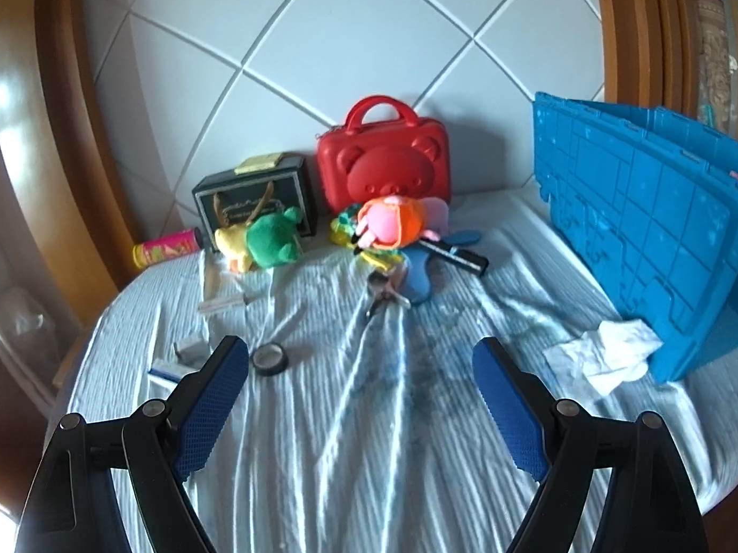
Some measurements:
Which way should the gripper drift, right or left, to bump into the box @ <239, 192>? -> Left.
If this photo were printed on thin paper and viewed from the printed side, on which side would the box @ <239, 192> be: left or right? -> Left.
